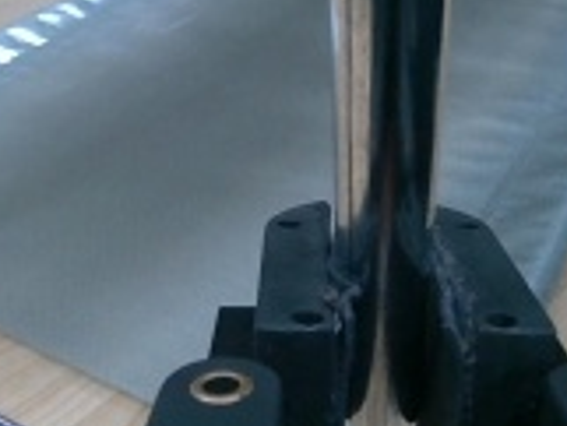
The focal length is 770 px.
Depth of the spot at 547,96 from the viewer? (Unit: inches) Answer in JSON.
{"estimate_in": 12}
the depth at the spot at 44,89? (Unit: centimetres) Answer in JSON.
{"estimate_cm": 33}
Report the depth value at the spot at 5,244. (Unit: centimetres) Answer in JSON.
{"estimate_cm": 24}
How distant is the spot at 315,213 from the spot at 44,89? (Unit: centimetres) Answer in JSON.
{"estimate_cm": 26}
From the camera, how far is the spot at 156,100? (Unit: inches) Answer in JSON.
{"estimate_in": 12}
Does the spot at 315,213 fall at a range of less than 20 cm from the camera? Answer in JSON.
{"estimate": true}
